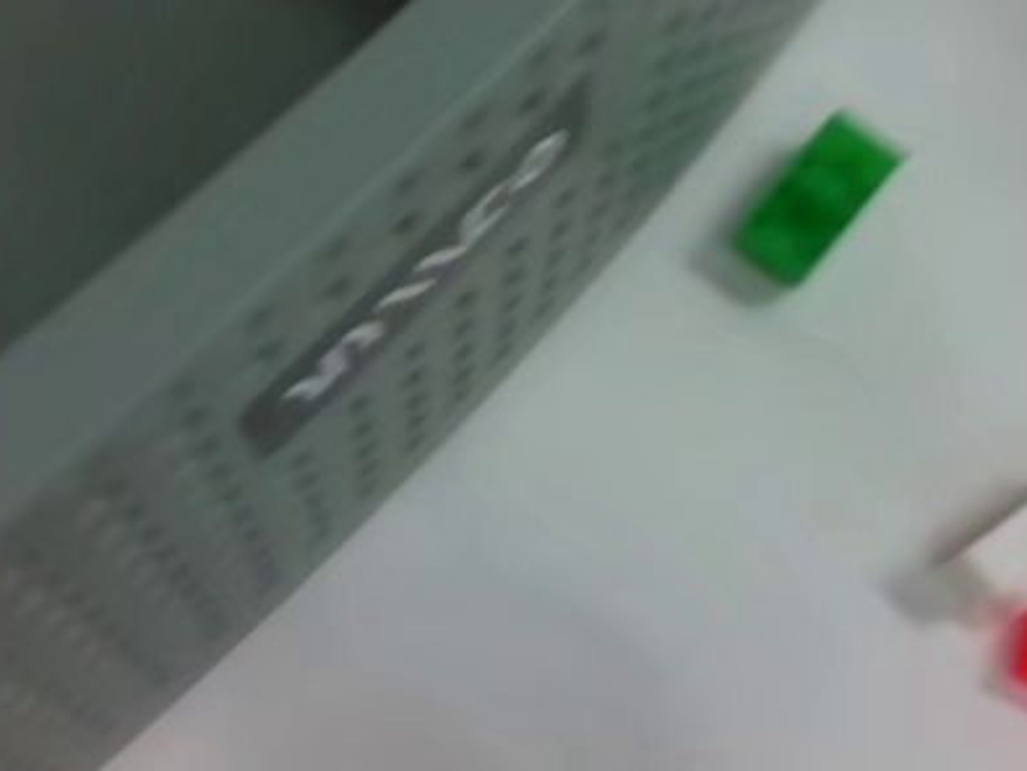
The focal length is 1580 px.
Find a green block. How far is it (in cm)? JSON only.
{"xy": [819, 196], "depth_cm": 29.8}
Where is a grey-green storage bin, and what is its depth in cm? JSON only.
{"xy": [407, 321], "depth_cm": 19.7}
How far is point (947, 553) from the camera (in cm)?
28.5
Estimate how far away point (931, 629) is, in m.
0.280
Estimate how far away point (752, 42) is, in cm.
25.9
